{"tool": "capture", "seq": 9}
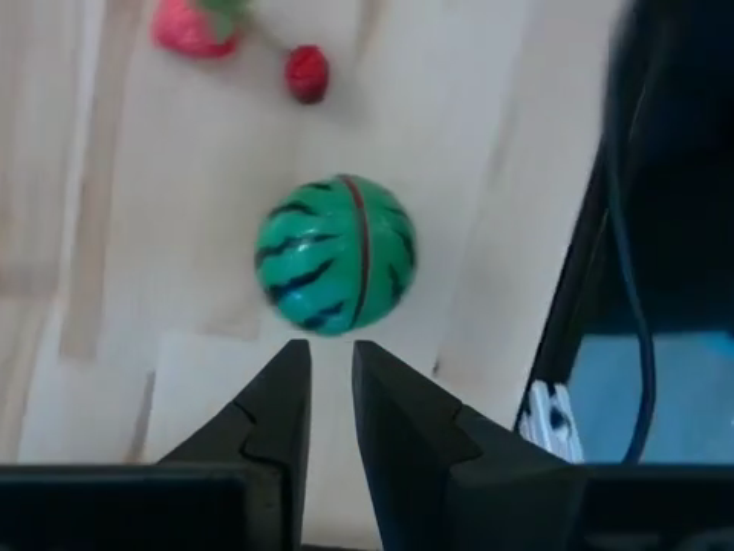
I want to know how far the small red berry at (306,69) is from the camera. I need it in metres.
0.190 m.
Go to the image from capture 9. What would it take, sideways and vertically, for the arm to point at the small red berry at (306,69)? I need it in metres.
0.006 m left and 0.066 m up.
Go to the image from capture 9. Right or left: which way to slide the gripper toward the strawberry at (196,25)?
Left.
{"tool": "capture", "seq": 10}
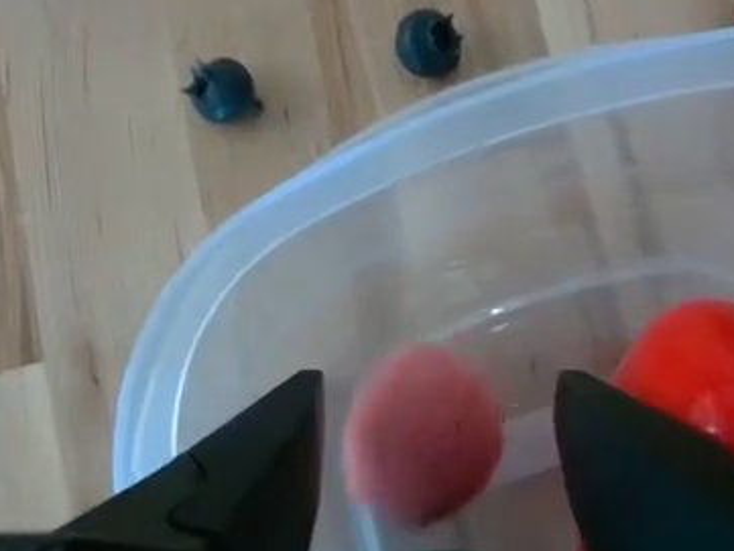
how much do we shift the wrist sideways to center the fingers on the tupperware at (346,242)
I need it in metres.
0.021 m left.
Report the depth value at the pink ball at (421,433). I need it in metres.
0.127 m.
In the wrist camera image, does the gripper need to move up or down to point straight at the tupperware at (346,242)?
Up.
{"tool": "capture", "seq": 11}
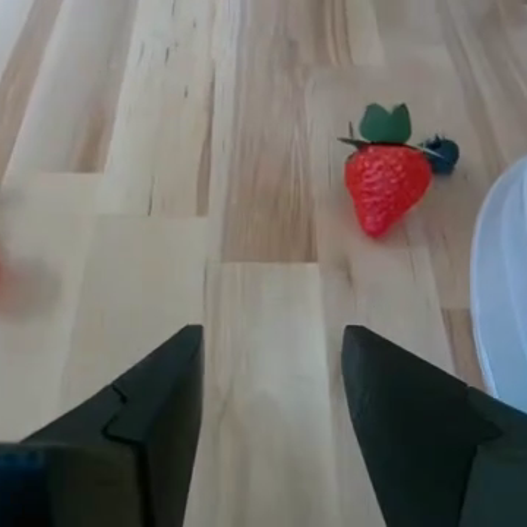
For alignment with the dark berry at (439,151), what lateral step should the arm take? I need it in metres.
0.073 m right.
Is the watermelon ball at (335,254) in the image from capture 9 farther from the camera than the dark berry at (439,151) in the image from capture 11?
No.
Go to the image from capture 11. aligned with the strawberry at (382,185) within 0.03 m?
No.
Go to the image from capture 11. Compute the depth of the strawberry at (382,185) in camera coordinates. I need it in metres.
0.174 m.
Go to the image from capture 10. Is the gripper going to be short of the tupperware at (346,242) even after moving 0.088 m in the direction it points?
No.
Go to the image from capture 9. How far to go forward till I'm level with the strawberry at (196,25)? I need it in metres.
0.096 m.
